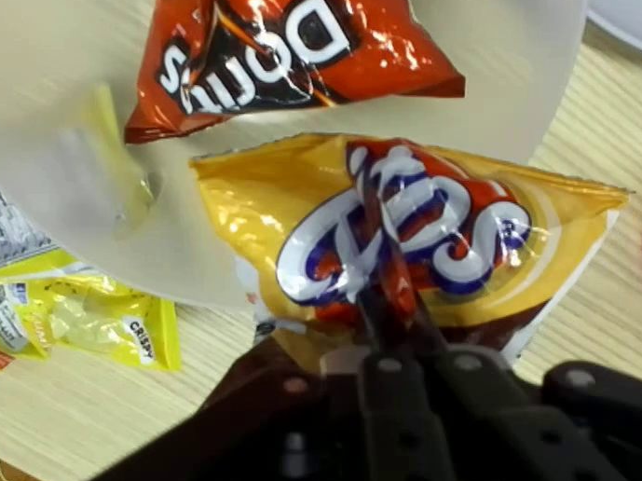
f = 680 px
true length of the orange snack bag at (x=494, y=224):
8.6 centimetres
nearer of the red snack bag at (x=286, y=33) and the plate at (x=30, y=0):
The red snack bag
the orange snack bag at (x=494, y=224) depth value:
15.0 centimetres
